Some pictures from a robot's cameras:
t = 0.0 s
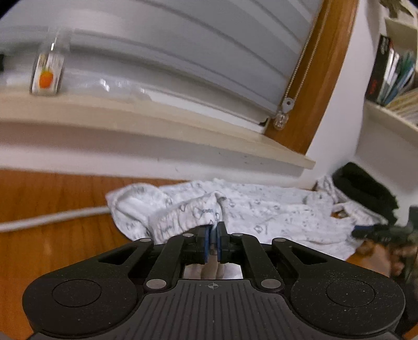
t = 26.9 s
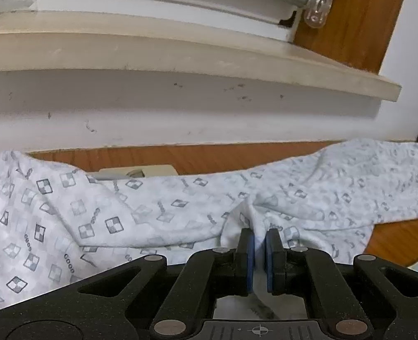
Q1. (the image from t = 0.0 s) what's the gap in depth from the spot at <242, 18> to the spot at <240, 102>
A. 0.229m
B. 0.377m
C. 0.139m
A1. C.

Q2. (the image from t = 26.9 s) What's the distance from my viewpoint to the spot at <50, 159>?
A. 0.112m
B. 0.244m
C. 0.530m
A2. B.

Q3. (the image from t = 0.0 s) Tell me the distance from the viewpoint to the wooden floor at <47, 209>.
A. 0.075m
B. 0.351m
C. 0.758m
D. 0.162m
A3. D.

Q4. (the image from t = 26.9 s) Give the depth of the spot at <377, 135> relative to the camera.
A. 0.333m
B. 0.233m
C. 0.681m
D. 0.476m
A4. D.

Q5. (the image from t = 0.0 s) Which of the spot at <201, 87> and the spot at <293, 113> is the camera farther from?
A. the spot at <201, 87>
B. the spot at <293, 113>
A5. B.

